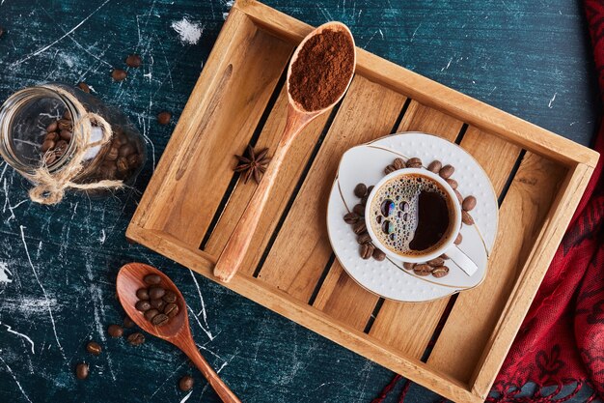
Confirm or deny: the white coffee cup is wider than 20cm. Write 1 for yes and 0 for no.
0

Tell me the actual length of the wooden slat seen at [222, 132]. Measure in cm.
20.1

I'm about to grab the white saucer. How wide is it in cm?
14.9

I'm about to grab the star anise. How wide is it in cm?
3.5

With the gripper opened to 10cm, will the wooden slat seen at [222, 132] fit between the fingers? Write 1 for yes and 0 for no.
1

